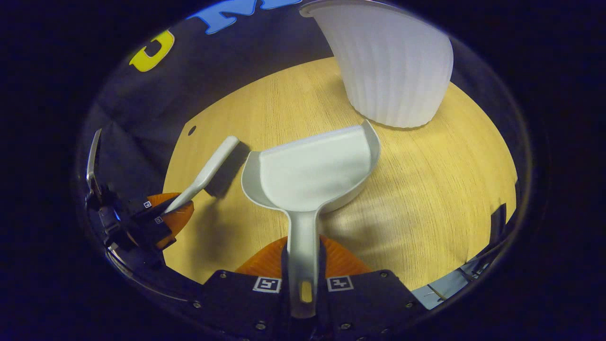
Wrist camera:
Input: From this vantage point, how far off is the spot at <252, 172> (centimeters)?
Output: It's roughly 22.5 centimeters from the lens.
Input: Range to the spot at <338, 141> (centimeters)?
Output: Roughly 21.2 centimeters from the viewpoint.
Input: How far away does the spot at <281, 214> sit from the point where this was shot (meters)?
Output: I'd estimate 0.212 meters.
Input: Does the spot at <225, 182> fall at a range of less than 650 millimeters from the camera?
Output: Yep.
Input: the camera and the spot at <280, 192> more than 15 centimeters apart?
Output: Yep.
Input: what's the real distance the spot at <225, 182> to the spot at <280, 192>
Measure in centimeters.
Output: Around 13.3 centimeters, point to point.
